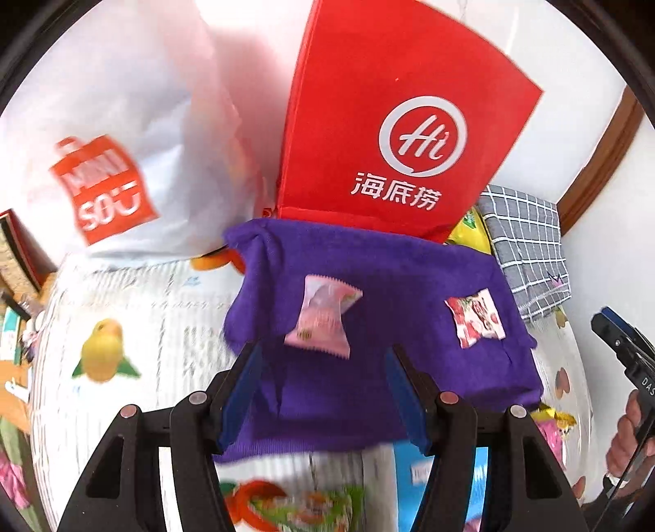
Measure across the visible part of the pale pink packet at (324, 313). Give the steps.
Real size ≈ 6.4 cm
Opposite edges: (316, 349), (332, 278)
Size in pixels = √((332 − 316)² + (349 − 278)²) = 73 px
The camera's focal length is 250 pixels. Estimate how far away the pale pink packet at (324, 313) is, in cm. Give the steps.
Distance from the camera = focal length × real size / size in pixels = 250 × 6.4 / 73 = 21.9 cm
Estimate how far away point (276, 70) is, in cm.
19.3
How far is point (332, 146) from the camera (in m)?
0.184
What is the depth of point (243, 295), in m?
0.194
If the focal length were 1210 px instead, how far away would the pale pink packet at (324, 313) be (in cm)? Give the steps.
Distance from the camera = focal length × real size / size in pixels = 1210 × 6.4 / 73 = 106.1 cm
